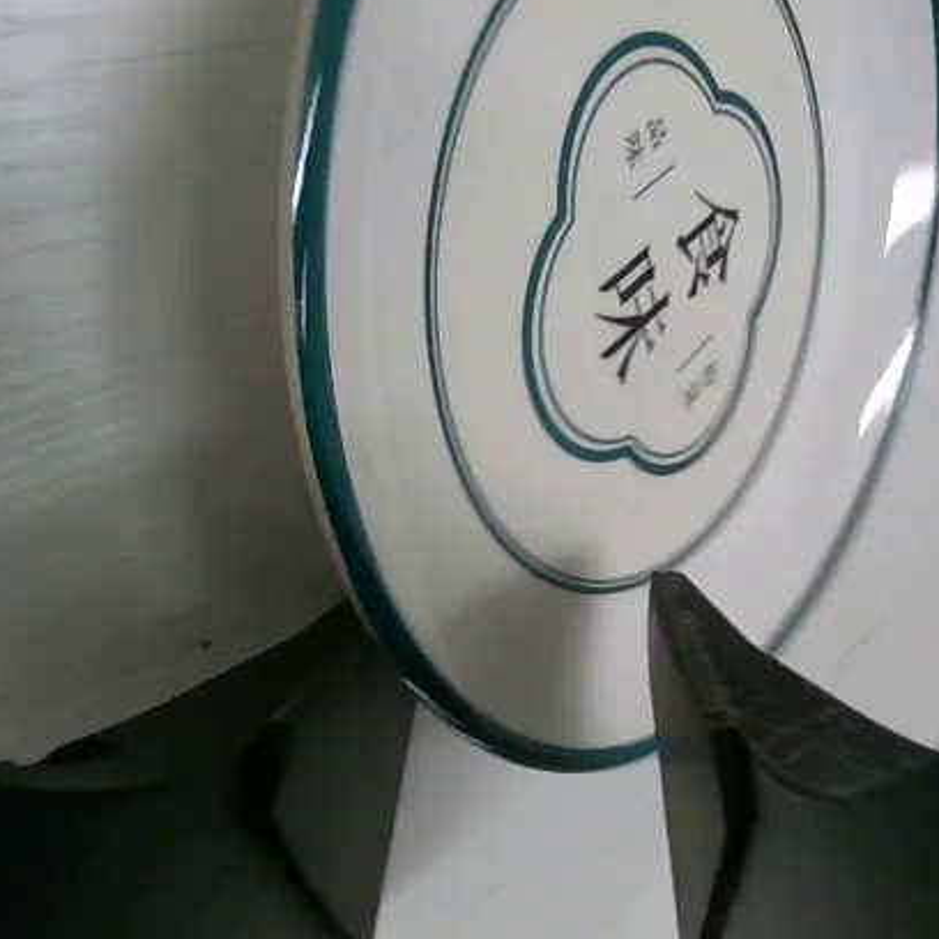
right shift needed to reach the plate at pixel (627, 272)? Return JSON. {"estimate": true}
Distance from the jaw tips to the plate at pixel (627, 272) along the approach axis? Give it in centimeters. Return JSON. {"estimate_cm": 4.5}
